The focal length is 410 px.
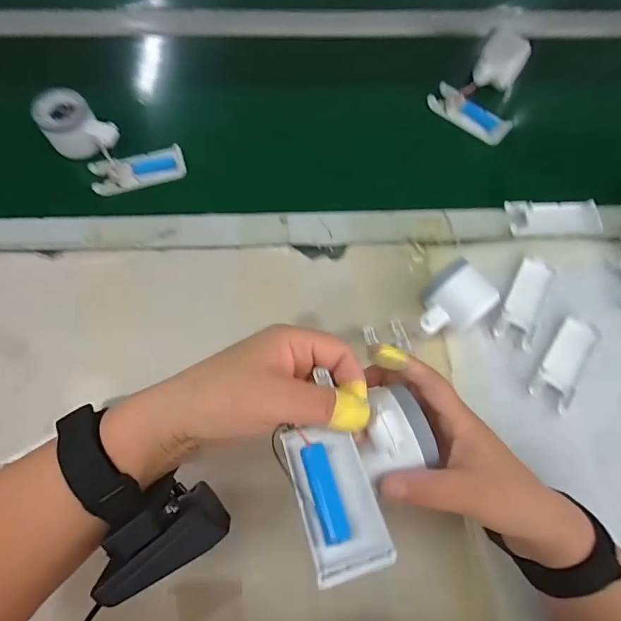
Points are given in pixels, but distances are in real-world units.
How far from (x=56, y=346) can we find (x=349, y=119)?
51.4cm

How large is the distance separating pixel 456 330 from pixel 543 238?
169 mm

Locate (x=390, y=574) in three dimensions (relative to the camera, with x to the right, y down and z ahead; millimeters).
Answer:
(69, 228, 354)

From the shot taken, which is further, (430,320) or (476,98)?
(476,98)

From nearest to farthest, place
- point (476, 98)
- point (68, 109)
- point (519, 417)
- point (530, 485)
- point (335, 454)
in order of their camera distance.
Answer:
point (335, 454) < point (530, 485) < point (519, 417) < point (68, 109) < point (476, 98)

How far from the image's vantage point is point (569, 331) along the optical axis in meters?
0.420

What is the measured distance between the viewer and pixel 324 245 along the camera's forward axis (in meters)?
0.461

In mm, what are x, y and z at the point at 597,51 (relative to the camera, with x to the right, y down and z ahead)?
(378, -341, 541)

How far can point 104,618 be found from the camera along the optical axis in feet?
1.092

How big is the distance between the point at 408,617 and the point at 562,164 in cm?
60.7

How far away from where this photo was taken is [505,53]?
1.622ft

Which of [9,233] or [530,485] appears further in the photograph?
[9,233]

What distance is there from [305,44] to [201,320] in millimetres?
463

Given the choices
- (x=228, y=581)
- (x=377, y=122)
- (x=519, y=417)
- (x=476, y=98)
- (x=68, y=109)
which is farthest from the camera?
(x=377, y=122)

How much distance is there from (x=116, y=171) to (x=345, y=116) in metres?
0.355

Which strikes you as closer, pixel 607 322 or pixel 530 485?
pixel 530 485

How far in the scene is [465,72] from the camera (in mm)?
528

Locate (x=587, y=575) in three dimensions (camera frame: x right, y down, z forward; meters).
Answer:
(0.172, 0.165, 0.256)

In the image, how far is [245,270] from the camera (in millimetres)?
442

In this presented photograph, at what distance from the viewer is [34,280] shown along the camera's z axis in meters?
0.428

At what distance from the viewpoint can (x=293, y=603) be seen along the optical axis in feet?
1.142

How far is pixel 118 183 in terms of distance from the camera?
0.473 metres

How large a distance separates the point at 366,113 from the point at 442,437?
20.73 inches
